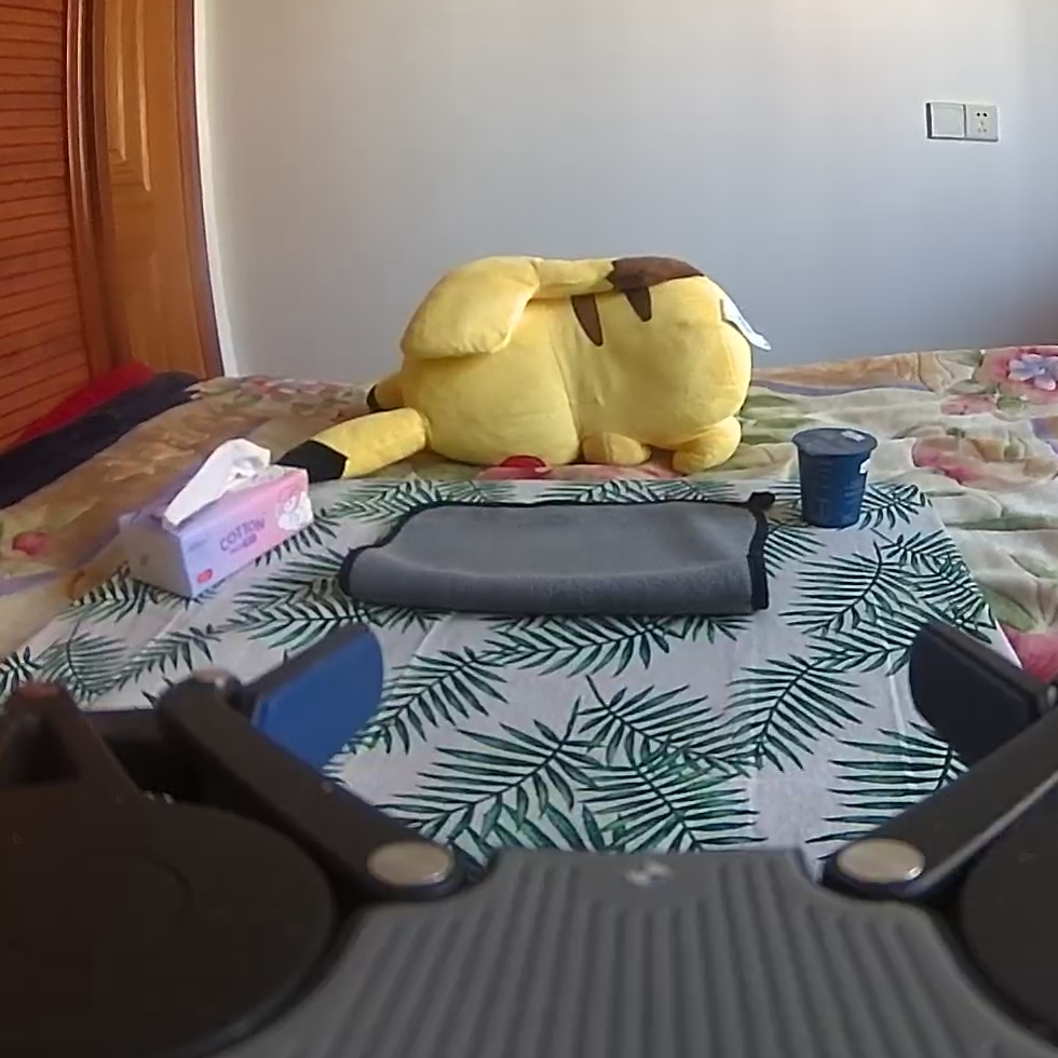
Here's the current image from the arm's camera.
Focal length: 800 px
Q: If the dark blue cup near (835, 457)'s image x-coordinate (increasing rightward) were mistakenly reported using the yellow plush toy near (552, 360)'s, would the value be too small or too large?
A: too small
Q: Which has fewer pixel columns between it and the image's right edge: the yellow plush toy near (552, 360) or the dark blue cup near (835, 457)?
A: the dark blue cup
